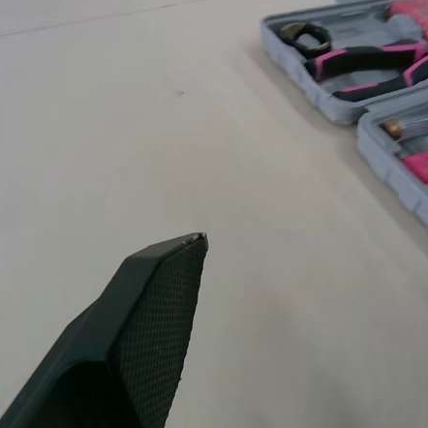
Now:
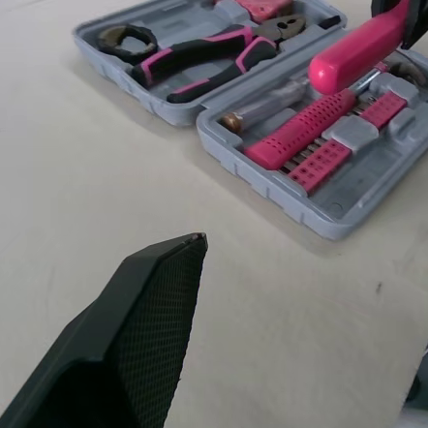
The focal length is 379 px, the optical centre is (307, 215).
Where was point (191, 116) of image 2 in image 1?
[353, 116]
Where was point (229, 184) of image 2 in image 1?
[375, 189]
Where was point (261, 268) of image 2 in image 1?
[395, 282]
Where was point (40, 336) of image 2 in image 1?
hidden
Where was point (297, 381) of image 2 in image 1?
[413, 413]
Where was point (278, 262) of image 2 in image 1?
[413, 281]
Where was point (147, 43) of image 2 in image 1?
[322, 42]
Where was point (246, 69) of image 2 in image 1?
[413, 82]
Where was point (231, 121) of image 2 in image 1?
[393, 128]
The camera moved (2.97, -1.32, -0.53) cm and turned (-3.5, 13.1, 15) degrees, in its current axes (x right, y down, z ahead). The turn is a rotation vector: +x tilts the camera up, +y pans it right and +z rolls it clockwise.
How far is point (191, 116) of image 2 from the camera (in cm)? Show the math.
Match in image 1: (353, 116)
Lens distortion: small
With the camera's turn undone = (353, 116) rotated by (3.5, -13.1, -15) degrees = (236, 93)
Parallax in x = 236 - 191 = 45 px
Pixels from centre = 236 - 307 = -71 px
Depth = (focal length * move right - pixels from centre * move ahead) / parallax = (379 * 2.97 - (-71) * (-0.53)) / 45 = (1125.63 - 37.63) / 45 = 1088 / 45 = 24.2 cm
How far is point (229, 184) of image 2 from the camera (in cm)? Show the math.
Match in image 1: (375, 189)
Lens distortion: small
With the camera's turn undone = (375, 189) rotated by (3.5, -13.1, -15) degrees = (277, 161)
Parallax in x = 277 - 229 = 48 px
Pixels from centre = 277 - 307 = -30 px
Depth = (focal length * move right - pixels from centre * move ahead) / parallax = (379 * 2.97 - (-30) * (-0.53)) / 48 = (1125.63 - 15.9) / 48 = 1109.73 / 48 = 23.1 cm
